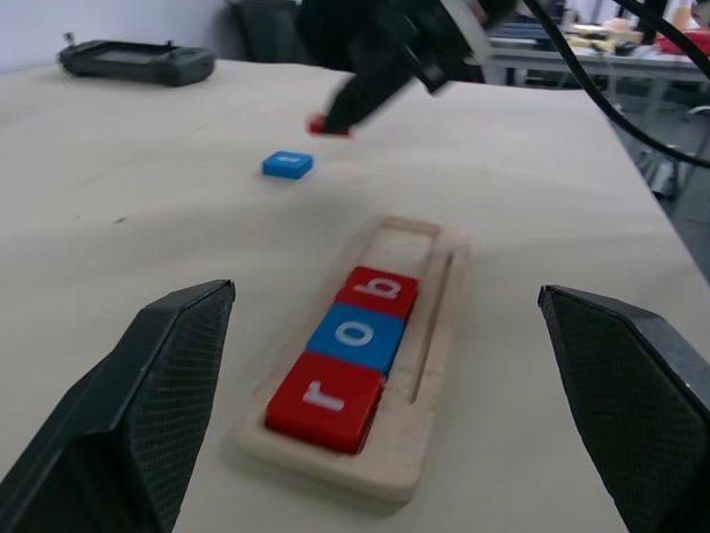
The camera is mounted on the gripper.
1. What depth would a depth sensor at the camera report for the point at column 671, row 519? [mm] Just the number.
61
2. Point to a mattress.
not in frame
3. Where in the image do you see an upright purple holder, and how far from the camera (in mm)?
not in the image
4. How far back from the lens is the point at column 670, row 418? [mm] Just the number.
62
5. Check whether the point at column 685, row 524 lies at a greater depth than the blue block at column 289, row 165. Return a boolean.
false
